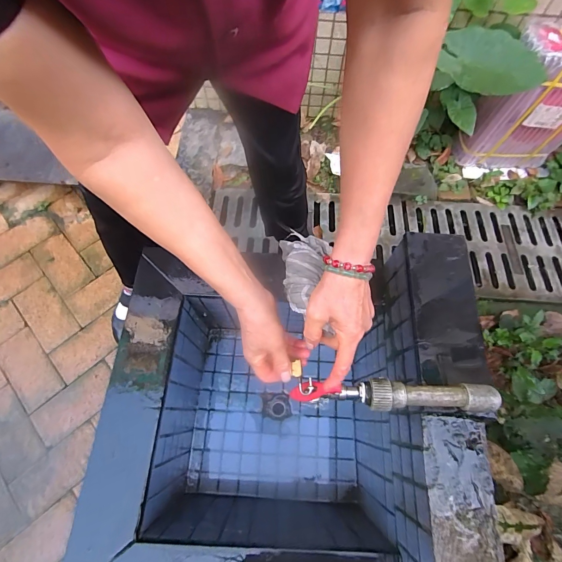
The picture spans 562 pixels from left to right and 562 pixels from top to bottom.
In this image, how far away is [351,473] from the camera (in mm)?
832

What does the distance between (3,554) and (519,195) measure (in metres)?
1.809

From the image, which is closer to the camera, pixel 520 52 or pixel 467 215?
pixel 520 52

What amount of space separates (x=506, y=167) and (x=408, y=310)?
1050 mm

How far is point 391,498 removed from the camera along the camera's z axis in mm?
581

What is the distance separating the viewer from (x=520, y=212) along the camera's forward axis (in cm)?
116.0

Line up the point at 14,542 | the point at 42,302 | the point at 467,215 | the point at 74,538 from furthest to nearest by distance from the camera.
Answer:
the point at 467,215
the point at 42,302
the point at 14,542
the point at 74,538

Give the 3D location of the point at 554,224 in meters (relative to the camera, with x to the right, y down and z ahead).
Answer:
(0.961, -0.197, 1.148)

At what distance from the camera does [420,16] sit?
24.4 centimetres

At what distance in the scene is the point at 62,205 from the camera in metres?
1.113

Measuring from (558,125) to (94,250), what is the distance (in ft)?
5.031

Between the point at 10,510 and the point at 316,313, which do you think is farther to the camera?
the point at 10,510

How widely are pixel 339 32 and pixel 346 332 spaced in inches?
41.34

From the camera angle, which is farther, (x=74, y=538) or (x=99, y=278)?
(x=99, y=278)

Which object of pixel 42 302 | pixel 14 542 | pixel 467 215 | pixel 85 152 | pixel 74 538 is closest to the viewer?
pixel 85 152

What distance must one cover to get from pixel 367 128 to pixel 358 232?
0.093 meters

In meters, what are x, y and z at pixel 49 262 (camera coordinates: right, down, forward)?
(-0.736, -0.059, 1.040)

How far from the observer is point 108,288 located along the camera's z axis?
3.305ft

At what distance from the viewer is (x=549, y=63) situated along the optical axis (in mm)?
866

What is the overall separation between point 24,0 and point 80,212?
3.473 feet

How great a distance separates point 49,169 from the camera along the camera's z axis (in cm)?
99.9

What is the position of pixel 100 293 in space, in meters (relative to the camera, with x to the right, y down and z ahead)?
(-0.552, 0.038, 1.004)

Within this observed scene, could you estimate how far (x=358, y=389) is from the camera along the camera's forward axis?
0.423 metres
